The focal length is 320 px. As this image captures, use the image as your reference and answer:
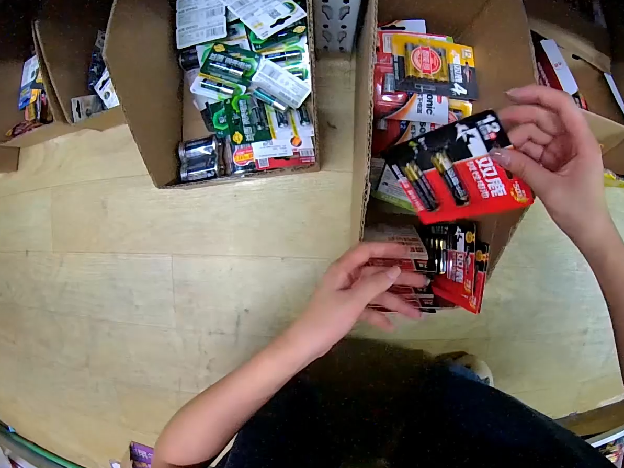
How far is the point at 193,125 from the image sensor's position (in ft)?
1.447

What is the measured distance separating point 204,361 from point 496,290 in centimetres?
48.8

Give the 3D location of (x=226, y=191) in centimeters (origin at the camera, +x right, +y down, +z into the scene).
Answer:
(-12.6, -6.3, 45.7)

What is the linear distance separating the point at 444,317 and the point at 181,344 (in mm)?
424

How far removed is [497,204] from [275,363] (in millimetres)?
224

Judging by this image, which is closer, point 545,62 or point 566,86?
point 566,86

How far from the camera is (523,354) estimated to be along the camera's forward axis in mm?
477

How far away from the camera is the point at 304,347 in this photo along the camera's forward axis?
24.2 cm

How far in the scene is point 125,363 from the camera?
0.491 m

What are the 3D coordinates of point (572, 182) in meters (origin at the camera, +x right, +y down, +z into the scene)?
(0.169, -0.041, 0.160)

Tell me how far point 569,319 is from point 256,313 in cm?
59.5

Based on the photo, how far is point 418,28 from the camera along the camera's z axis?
360 millimetres

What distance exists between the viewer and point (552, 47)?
297 mm

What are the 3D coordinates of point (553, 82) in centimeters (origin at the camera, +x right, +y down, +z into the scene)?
(31.8, -22.2, 31.2)

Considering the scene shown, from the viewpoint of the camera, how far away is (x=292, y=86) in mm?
390

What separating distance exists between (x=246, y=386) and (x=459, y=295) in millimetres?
273

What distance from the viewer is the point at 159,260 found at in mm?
472

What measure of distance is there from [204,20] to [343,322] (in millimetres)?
437

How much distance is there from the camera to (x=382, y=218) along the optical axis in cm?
43.8
